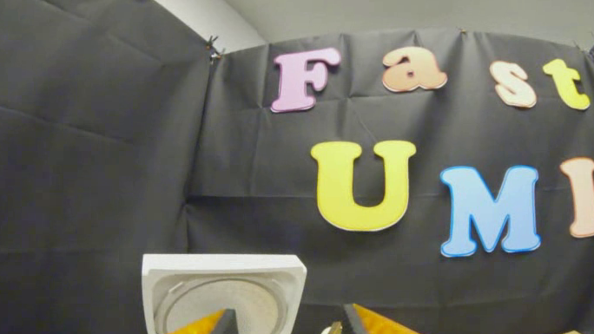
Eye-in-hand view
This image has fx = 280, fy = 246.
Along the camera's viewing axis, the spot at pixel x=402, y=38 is 1.045 m out.
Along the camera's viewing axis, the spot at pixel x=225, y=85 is 1.306 m out.
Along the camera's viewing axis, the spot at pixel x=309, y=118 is 1.069 m out.
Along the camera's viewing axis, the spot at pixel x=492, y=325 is 0.583 m out.
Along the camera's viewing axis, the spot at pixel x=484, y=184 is 0.755 m out.
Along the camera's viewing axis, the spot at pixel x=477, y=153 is 0.791 m out.
